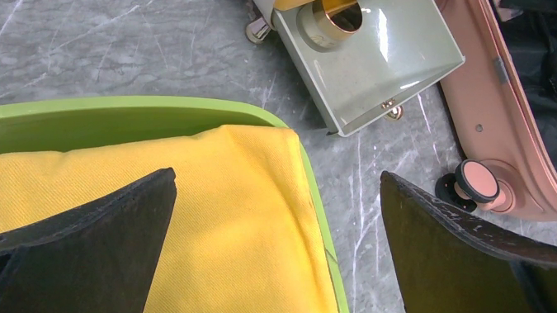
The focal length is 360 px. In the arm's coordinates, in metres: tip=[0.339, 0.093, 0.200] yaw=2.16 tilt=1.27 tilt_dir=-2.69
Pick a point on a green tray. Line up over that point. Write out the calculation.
Green tray: at (63, 125)
Going straight down, the gripper lands at: (215, 211)
Error right in the picture ≈ -0.100 m
Error up in the picture ≈ 0.048 m
Picture right, in the arm's axes = (cos(yaw), sin(yaw)) = (cos(2.16), sin(2.16)) = (-0.556, 0.831)
Picture up, in the arm's axes = (-sin(yaw), cos(yaw)) = (-0.831, -0.556)
Move = error right × picture right + error up × picture up = -0.100 × (-0.556, 0.831) + 0.048 × (-0.831, -0.556) = (0.016, -0.110) m
Target = tip + move = (0.339, 0.093) + (0.016, -0.110) = (0.355, -0.017) m
Length of the move = √(0.016² + (-0.110)²) = 0.111 m
Lined up before the move (within 0.02 m)? 0.111 ≥ 0.02, so no
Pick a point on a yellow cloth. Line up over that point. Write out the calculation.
Yellow cloth: at (241, 280)
Going straight down, the gripper lands at: (215, 211)
Error right in the picture ≈ 0.020 m
Error up in the picture ≈ -0.044 m
Picture right, in the arm's axes = (cos(yaw), sin(yaw)) = (cos(2.16), sin(2.16)) = (-0.556, 0.831)
Picture up, in the arm's axes = (-sin(yaw), cos(yaw)) = (-0.831, -0.556)
Move = error right × picture right + error up × picture up = 0.020 × (-0.556, 0.831) + (-0.044) × (-0.831, -0.556) = (0.025, 0.041) m
Target = tip + move = (0.339, 0.093) + (0.025, 0.041) = (0.364, 0.134) m
Length of the move = √(0.025² + 0.041²) = 0.048 m
Lined up before the move (within 0.02 m)? 0.048 ≥ 0.02, so no
